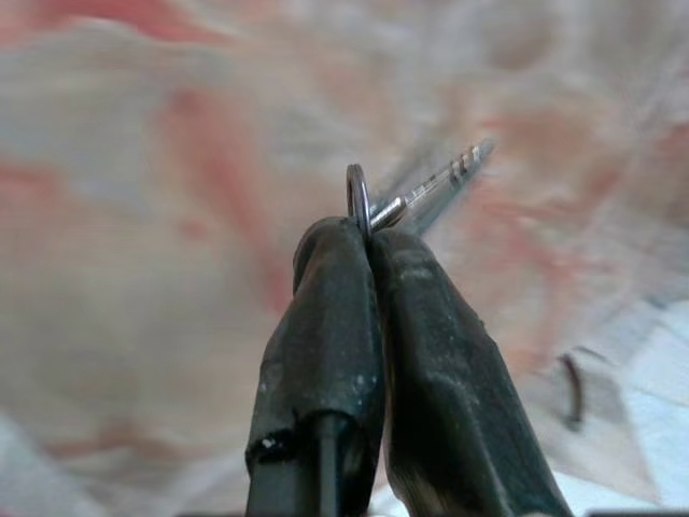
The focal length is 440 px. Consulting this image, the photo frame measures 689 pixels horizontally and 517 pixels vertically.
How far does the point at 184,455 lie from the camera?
29.6 cm

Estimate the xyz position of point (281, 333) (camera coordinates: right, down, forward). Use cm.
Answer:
(-0.9, 1.2, 6.2)

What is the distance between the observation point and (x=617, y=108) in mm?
384

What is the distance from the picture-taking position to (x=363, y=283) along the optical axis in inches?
2.63

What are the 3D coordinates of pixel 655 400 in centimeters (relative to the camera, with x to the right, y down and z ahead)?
(65.5, 31.5, 90.7)

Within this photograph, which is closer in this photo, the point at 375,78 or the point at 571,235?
the point at 375,78

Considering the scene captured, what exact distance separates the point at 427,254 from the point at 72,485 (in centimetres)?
28.4

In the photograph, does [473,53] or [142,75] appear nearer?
[142,75]

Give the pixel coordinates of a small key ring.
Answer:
(356, 194)

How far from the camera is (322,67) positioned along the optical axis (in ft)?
0.673

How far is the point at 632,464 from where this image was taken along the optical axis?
0.814 metres

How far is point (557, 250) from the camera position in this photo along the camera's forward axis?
0.467 m

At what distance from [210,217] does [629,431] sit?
0.978m

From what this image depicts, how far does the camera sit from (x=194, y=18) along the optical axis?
0.165 m

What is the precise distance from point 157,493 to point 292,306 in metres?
0.312

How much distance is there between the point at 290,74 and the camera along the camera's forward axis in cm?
19.9

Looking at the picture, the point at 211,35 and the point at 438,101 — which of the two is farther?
the point at 438,101

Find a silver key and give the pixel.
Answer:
(436, 181)

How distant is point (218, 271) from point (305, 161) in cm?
7.5
